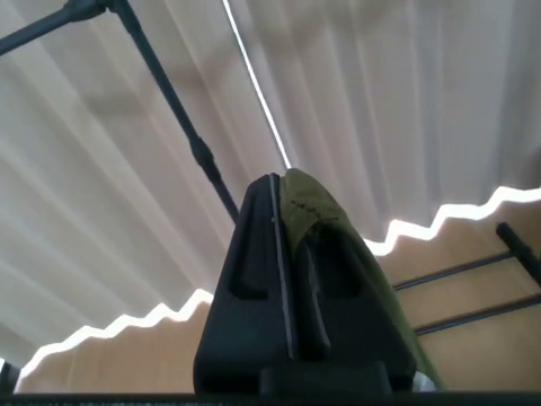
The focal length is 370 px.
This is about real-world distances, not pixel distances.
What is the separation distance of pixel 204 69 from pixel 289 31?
20.3 centimetres

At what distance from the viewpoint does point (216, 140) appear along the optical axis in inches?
36.96

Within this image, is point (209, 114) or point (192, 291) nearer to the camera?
point (209, 114)

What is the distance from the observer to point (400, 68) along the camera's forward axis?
0.892 meters

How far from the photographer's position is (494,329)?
3.445ft

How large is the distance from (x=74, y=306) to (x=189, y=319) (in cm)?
42.1

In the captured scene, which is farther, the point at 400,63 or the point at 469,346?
the point at 469,346

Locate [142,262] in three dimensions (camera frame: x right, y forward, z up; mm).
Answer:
(-428, 1203, -197)

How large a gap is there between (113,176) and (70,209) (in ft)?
0.580

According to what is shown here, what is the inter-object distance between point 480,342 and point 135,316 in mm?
1160

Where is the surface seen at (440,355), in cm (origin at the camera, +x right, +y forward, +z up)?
(47.4, 105.0, -43.0)

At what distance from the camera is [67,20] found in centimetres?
49.2

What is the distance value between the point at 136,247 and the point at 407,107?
89.2cm

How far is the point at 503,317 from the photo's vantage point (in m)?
1.065

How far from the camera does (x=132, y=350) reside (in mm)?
1375

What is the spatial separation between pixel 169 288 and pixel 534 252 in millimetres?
1195

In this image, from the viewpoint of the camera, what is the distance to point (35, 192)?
961mm

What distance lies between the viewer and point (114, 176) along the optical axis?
3.181 ft

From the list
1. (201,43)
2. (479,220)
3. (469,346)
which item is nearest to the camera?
(201,43)

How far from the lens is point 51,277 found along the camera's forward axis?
3.891 feet

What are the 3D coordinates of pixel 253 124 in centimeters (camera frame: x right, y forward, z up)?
(-4.7, 93.3, 19.9)

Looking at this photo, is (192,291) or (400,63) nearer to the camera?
(400,63)

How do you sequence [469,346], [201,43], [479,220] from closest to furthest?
[201,43] < [469,346] < [479,220]
